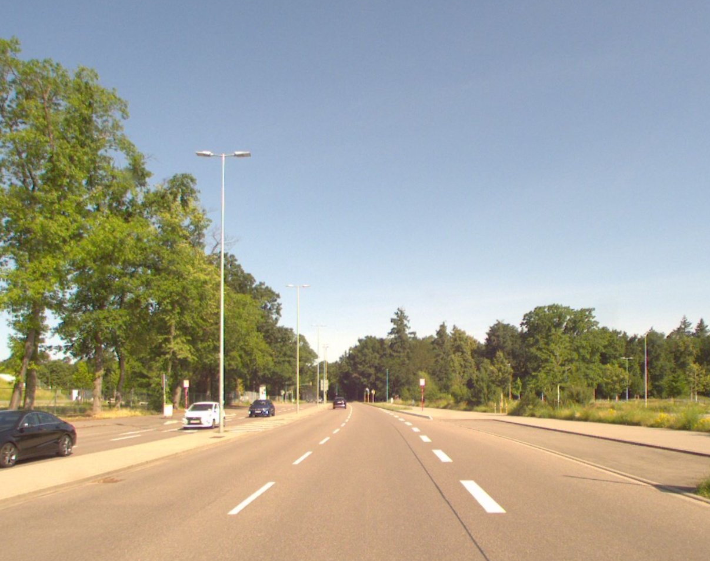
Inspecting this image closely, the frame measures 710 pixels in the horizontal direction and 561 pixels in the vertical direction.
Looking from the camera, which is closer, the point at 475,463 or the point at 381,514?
the point at 381,514

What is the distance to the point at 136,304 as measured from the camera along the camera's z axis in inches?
1815

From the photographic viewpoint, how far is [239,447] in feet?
57.8

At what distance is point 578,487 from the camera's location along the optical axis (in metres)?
8.70

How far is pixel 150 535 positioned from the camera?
19.8 feet

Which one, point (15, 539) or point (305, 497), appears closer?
point (15, 539)

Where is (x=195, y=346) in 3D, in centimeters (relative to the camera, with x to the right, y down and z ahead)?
(-1656, 688, 5996)

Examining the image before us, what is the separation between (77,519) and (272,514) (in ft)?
8.02

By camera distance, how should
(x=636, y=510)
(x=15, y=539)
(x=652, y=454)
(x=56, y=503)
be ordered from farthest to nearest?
(x=652, y=454)
(x=56, y=503)
(x=636, y=510)
(x=15, y=539)

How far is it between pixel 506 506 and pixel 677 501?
2.53 meters

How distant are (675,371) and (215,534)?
61623 millimetres

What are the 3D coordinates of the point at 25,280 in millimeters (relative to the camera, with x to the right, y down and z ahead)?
(-17466, 146, 31698)

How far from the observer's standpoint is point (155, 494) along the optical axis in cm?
884

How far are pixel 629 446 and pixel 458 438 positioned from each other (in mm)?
5540

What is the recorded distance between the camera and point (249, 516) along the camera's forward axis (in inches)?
273

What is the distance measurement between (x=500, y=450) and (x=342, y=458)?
449cm

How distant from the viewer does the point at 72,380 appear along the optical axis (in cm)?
7140

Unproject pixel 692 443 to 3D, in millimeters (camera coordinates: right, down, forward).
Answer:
(9412, 4400, 14961)

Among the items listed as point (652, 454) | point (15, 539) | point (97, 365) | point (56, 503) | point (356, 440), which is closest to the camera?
point (15, 539)

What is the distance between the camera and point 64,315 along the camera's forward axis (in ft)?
136

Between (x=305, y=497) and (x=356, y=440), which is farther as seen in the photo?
(x=356, y=440)

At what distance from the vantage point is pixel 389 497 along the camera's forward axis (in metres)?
8.07

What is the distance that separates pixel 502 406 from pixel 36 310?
3727 centimetres
